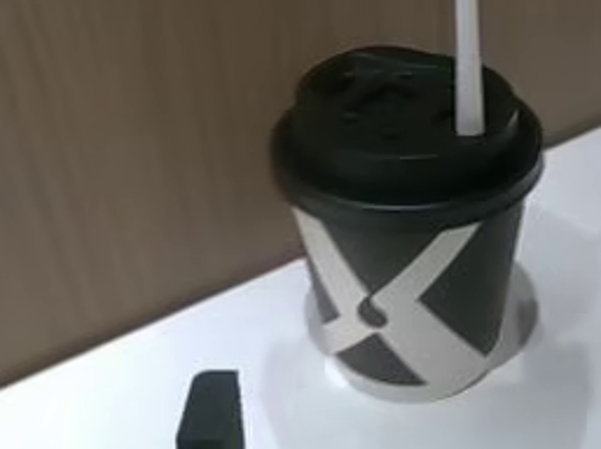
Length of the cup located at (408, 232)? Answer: about 4.5 inches
